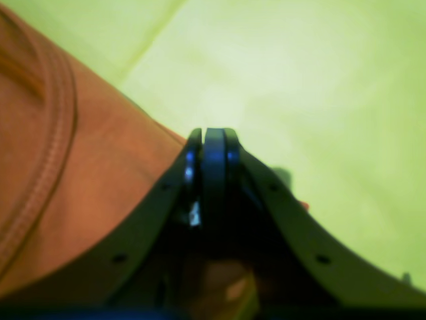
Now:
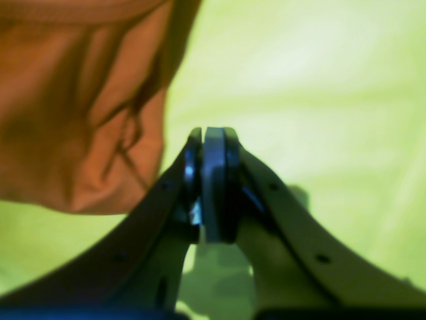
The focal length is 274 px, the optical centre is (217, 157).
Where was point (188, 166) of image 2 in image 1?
on the gripper
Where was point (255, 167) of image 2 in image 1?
on the gripper
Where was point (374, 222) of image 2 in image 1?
out of view
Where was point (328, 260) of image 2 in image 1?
on the gripper
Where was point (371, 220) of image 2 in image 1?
out of view
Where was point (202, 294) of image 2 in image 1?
out of view
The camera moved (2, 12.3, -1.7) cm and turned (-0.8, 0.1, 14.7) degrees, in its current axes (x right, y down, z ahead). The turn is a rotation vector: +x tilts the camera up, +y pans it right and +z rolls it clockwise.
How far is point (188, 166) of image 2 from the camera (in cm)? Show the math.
In image 1: it moves with the camera, so can't triangulate
Depth ≈ 9.3 cm
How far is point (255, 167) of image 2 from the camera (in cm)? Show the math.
In image 1: it moves with the camera, so can't triangulate
Depth ≈ 9.4 cm
